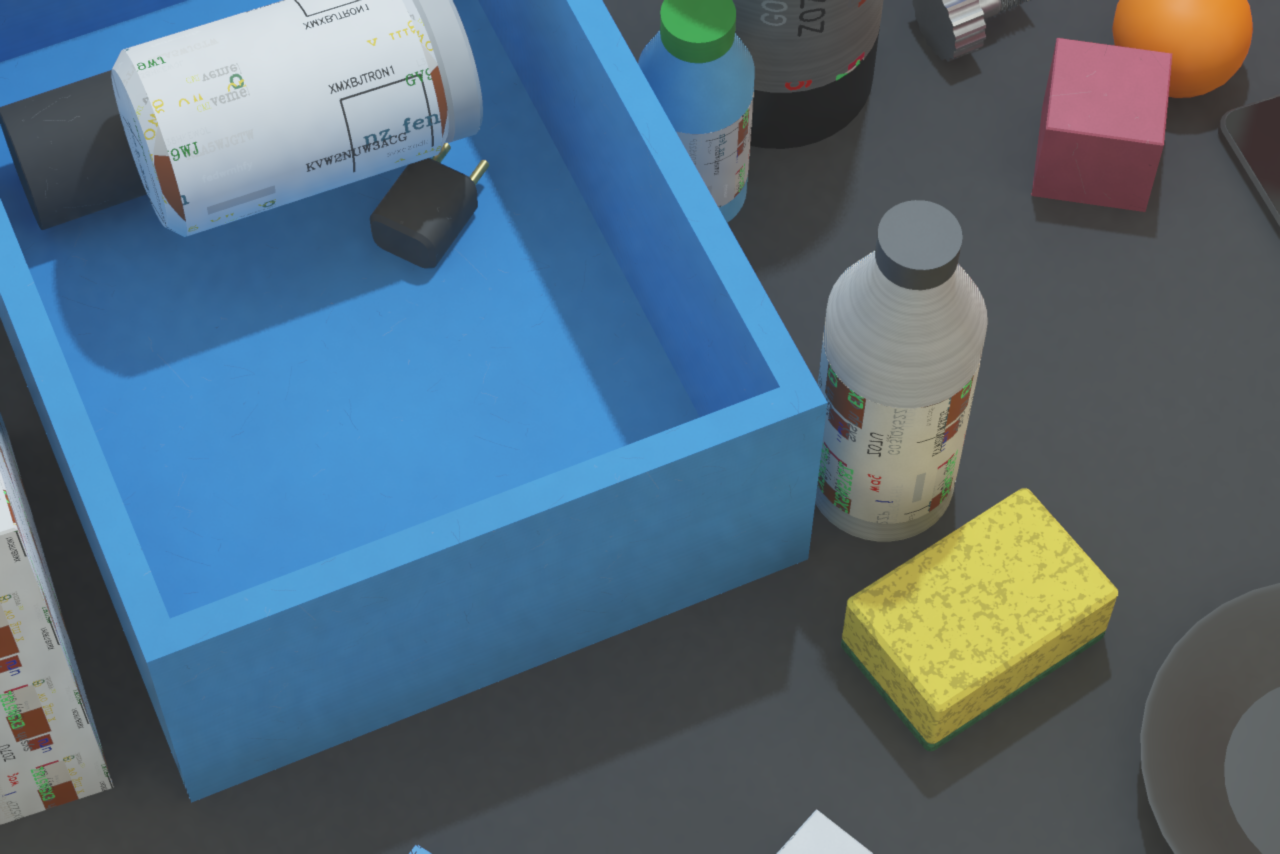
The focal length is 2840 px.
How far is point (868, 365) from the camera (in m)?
1.037
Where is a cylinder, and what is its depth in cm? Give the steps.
Location: (71, 150)
Endpoints: (53, 89), (94, 212)
Apparent size = sqrt((94 - 53)^2 + (212 - 89)^2) = 130 px
Actual size: about 5.4 cm
Depth = focal length * actual size / apparent size = 2840 * 5.4 / 130 = 118.0 cm
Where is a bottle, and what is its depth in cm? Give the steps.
Location: (899, 377)
Endpoints: (821, 357), (975, 383)
Apparent size = sqrt((975 - 821)^2 + (383 - 357)^2) = 156 px
Actual size: about 5.8 cm
Depth = focal length * actual size / apparent size = 2840 * 5.8 / 156 = 105.6 cm
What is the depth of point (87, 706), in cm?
107.1
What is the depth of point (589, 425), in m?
1.163
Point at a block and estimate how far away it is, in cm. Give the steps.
Location: (1102, 124)
Endpoints: (1092, 204), (1113, 46)
Apparent size = sqrt((1113 - 1092)^2 + (204 - 46)^2) = 159 px
Actual size: about 6.8 cm
Depth = focal length * actual size / apparent size = 2840 * 6.8 / 159 = 121.5 cm
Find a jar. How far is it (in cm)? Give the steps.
Location: (292, 103)
Endpoints: (131, 150), (468, 41)
Apparent size = sqrt((468 - 131)^2 + (150 - 41)^2) = 354 px
Actual size: about 14.3 cm
Depth = focal length * actual size / apparent size = 2840 * 14.3 / 354 = 114.7 cm
